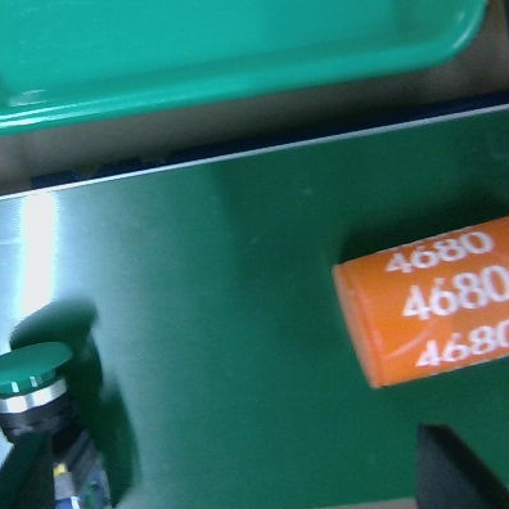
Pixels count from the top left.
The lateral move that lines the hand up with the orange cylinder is 0.08 meters right.
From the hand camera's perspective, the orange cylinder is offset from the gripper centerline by 0.04 meters up.
